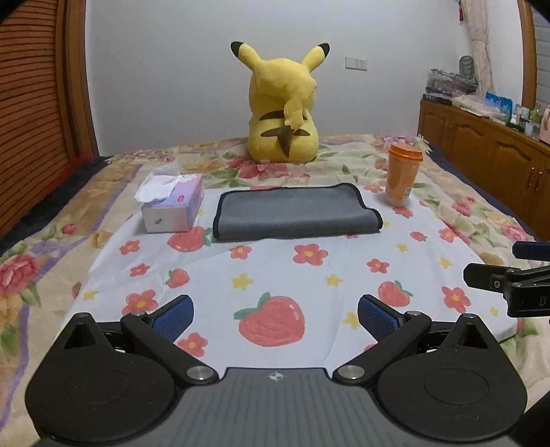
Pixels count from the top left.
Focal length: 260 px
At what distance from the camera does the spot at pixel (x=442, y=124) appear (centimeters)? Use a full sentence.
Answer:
From the lens, the spot at pixel (x=442, y=124) is about 144.3cm away.
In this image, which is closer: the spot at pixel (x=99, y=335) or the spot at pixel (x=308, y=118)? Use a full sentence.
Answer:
Between the spot at pixel (x=308, y=118) and the spot at pixel (x=99, y=335), the nearer to the camera turns out to be the spot at pixel (x=99, y=335).
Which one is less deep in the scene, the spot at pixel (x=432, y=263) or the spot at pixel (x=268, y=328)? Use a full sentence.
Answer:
Comparing how far the spot at pixel (x=432, y=263) and the spot at pixel (x=268, y=328) are from the camera, the nearer is the spot at pixel (x=268, y=328).
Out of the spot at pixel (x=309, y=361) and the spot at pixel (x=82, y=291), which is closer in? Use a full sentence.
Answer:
Of the two, the spot at pixel (x=309, y=361) and the spot at pixel (x=82, y=291), the one nearest the camera is the spot at pixel (x=309, y=361).
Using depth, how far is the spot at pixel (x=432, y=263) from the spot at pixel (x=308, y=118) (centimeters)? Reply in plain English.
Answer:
Straight-line distance, the spot at pixel (x=432, y=263) to the spot at pixel (x=308, y=118): 63.9cm.
